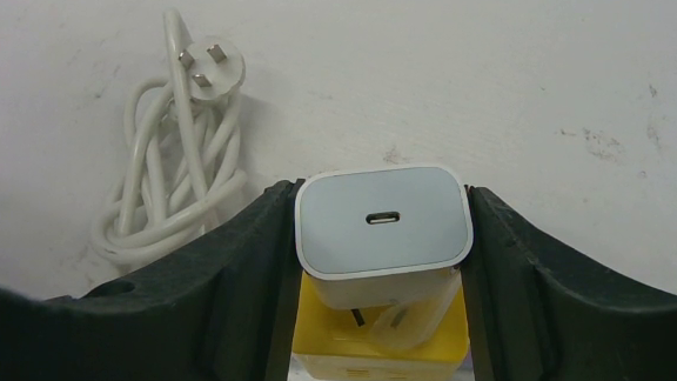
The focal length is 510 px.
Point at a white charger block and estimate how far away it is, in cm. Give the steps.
Pixel: (383, 220)
Opposite edges: (296, 245), (471, 226)
Apparent size = √((471 - 296)² + (245 - 226)²) = 176 px
Physical size ≈ 4.1 cm
Distance = focal length × physical size / apparent size = 510 × 4.1 / 176 = 11.9 cm
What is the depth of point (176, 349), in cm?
6.5
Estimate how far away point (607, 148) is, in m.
0.299
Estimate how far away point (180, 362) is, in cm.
6.7
